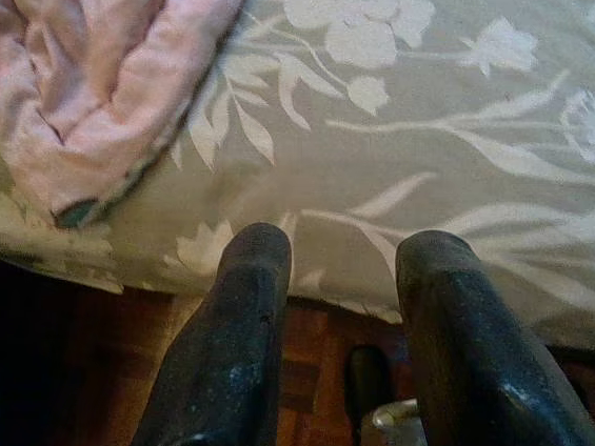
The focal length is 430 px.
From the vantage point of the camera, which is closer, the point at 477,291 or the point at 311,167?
the point at 477,291

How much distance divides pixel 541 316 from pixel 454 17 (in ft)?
0.65

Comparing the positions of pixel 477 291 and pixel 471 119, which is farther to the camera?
pixel 471 119

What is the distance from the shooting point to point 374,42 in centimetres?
26.8

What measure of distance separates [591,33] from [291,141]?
200 mm

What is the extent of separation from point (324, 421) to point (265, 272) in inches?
27.09

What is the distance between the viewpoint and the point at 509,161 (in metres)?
0.25

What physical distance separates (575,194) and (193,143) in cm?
23.1

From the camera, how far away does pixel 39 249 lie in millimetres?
293

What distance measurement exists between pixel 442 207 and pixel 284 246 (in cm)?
17.5

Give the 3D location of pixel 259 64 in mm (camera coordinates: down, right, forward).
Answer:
(-101, -24, 273)

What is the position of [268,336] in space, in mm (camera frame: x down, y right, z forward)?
(17, -4, 64)

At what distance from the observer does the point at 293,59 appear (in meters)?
0.27

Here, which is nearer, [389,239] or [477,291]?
[477,291]

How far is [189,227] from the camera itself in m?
0.27

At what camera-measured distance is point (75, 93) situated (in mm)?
256

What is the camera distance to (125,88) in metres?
0.25

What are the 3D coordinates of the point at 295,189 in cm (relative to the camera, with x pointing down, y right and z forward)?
(-2.0, -0.1, 25.9)

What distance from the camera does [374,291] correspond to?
0.26 meters

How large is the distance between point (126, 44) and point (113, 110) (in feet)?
0.13

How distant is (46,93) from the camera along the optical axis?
0.845 feet
